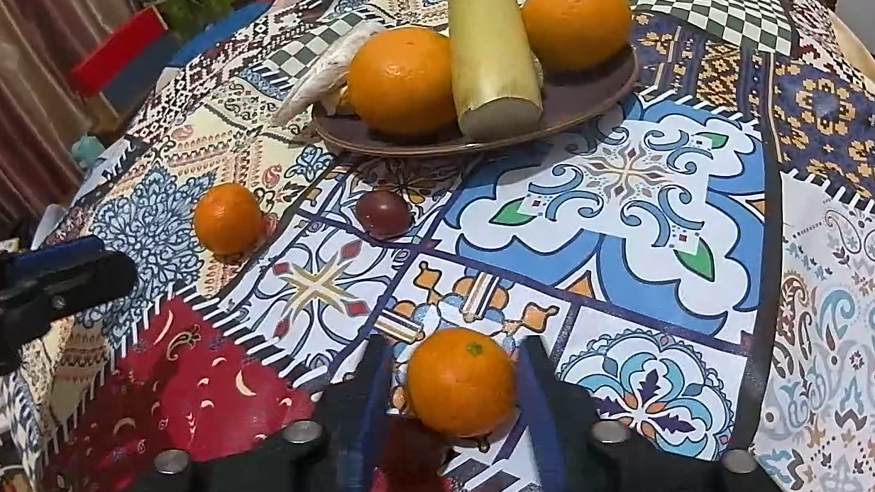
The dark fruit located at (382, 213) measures 2.2 centimetres across.
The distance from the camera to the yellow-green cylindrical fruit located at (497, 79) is 16.2 centimetres.
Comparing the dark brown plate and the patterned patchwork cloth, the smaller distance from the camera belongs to the patterned patchwork cloth.
